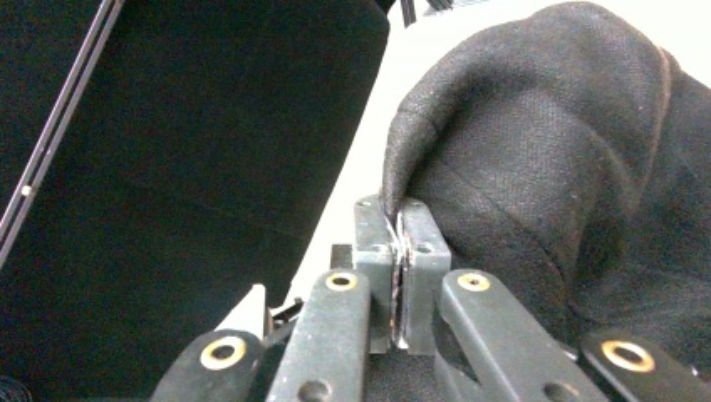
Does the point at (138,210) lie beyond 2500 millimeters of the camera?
No
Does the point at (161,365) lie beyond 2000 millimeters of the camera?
No
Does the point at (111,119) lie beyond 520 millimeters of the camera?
Yes
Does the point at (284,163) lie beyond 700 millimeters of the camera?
Yes
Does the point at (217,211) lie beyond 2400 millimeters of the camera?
No
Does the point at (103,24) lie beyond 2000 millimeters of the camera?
No
